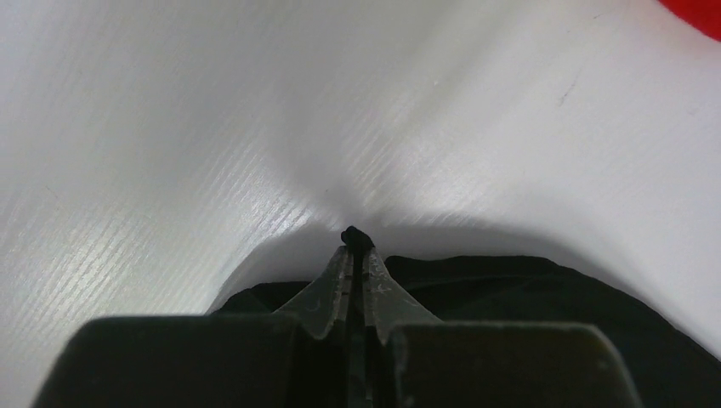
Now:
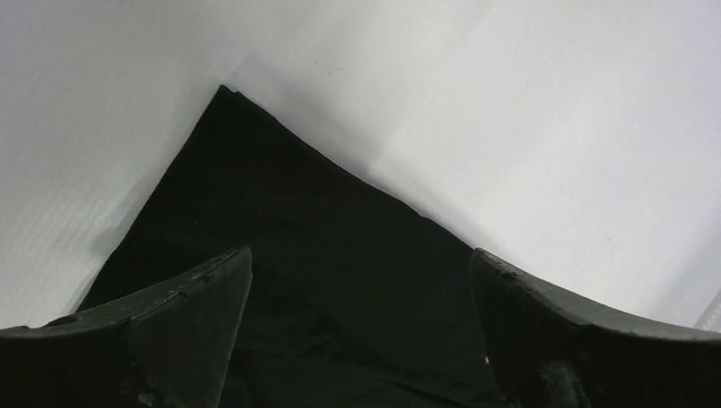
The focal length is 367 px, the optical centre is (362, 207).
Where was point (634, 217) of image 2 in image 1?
out of view
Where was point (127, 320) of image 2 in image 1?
on the gripper
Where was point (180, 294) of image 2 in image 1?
on the gripper
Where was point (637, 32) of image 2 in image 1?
out of view
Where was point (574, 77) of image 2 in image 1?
[655, 277]
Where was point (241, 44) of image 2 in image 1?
[230, 274]
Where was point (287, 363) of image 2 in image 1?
out of view
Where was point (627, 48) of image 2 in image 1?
out of view
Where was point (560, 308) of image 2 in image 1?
on the gripper
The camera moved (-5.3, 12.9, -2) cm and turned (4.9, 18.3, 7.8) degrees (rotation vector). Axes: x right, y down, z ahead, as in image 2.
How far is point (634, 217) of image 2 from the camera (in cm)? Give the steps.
Same point in image 1: out of view, so can't triangulate
Depth by eye ≈ 34.9 cm
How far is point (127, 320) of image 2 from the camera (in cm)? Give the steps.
Same point in image 1: it moves with the camera, so can't triangulate
Depth by eye ≈ 7.4 cm
